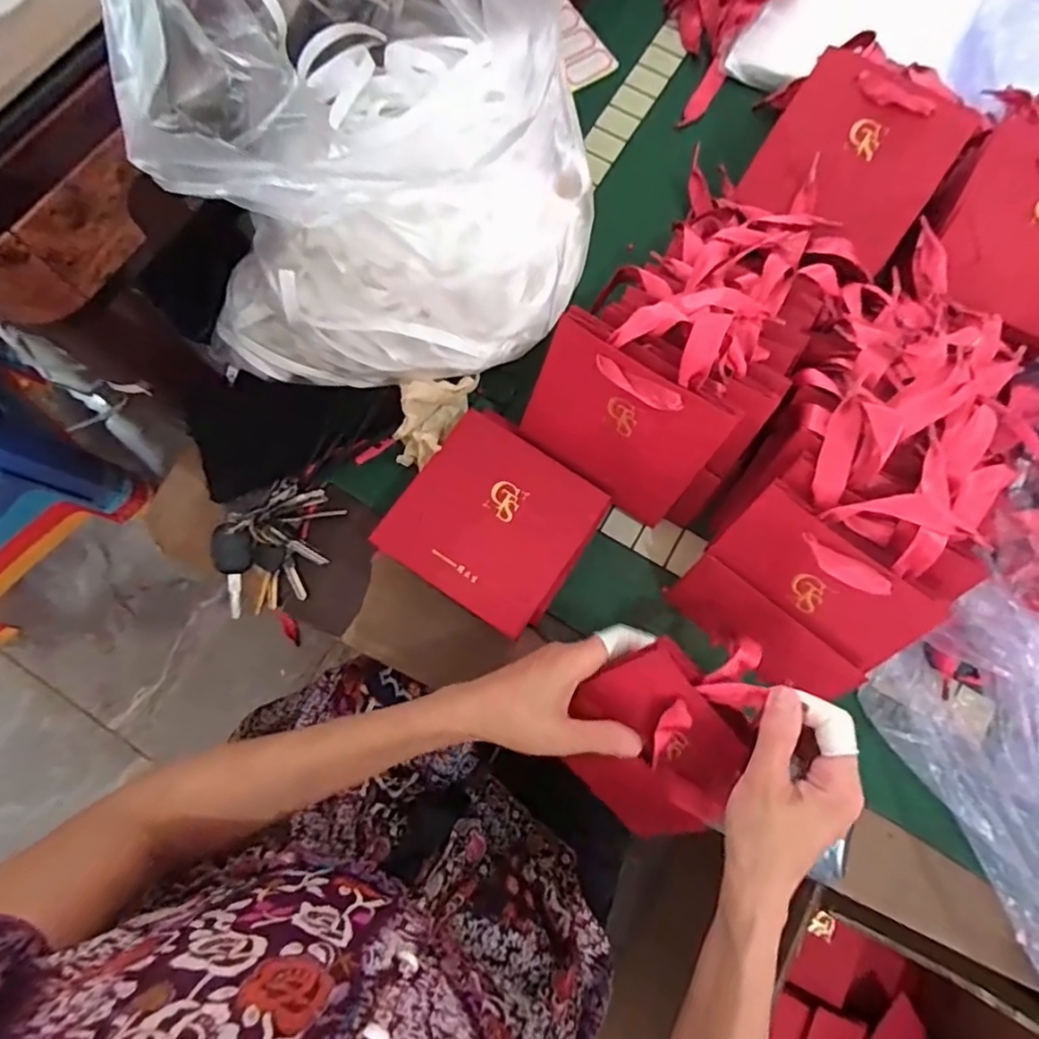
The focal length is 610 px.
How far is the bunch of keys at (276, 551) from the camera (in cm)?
50.9
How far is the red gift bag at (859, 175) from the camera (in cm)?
51.3
